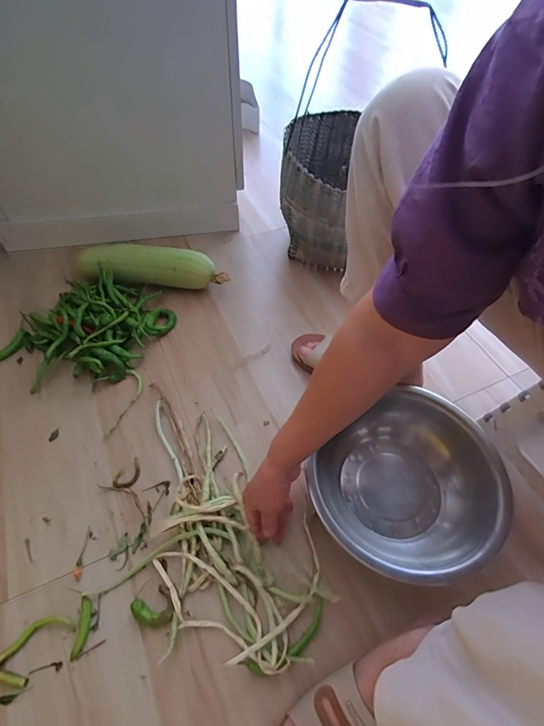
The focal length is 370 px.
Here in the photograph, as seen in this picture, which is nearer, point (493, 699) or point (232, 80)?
point (493, 699)

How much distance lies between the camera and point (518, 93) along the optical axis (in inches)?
7.57

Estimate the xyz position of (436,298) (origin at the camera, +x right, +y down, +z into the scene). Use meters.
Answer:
(0.130, -0.051, 0.294)

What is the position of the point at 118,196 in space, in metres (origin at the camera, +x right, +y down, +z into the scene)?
(-0.314, -0.340, 0.759)

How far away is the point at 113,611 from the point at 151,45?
0.72 m

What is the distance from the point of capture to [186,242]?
947 millimetres

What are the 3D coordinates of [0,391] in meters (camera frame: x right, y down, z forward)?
(-0.493, 0.052, 0.673)

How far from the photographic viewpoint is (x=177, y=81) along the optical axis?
1.841 ft

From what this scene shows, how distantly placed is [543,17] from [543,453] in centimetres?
68.9

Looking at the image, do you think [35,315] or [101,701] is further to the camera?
[35,315]

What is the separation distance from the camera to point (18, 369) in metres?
0.69

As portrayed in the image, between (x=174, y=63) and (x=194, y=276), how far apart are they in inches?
13.85

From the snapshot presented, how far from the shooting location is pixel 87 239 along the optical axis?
0.90 metres

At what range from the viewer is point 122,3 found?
360mm

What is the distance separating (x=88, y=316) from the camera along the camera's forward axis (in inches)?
27.58

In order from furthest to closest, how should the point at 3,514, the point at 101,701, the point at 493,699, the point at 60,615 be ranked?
the point at 3,514, the point at 60,615, the point at 101,701, the point at 493,699

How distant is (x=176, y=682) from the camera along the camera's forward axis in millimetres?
442

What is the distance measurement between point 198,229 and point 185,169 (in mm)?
183

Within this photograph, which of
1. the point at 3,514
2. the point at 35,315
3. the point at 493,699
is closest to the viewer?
the point at 493,699

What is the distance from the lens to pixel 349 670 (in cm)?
41.9

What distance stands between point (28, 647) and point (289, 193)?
0.81m

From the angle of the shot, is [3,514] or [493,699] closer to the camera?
[493,699]

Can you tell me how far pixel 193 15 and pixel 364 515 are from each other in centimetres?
76.2
